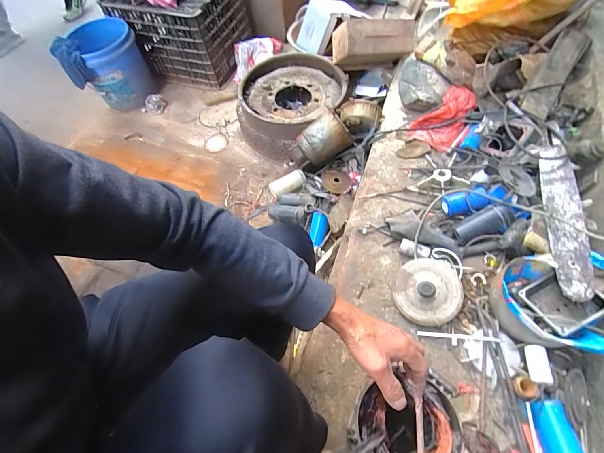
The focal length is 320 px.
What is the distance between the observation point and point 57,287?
11.46 inches

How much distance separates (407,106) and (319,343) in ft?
2.600

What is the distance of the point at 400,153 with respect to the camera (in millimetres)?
970

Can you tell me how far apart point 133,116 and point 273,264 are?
1.406 meters

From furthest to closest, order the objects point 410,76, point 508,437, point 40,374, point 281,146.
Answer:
point 281,146, point 410,76, point 508,437, point 40,374

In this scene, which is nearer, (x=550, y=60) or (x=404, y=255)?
(x=404, y=255)

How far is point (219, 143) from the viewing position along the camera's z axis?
4.294ft

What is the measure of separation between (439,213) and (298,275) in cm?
56.5

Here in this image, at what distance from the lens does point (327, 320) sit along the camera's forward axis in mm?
421

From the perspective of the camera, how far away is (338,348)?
70.4 centimetres

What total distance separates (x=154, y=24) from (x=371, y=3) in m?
1.163

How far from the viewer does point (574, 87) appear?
2.931ft

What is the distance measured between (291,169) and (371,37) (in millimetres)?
545

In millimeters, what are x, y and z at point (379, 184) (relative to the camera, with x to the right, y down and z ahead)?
(226, -123, 925)

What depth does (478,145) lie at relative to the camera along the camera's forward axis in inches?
34.54

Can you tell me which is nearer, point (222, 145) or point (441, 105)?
point (441, 105)

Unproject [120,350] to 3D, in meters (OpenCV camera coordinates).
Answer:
(-0.265, 0.182, 0.465)

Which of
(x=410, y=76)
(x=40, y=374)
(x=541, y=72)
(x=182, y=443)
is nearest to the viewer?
(x=182, y=443)

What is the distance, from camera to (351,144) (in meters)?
1.068

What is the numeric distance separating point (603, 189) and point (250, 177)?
0.997 meters

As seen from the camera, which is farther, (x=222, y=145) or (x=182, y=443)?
(x=222, y=145)

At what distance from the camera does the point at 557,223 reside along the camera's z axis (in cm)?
68.0

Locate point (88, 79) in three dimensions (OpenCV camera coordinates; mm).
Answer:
(-893, -617, 1334)
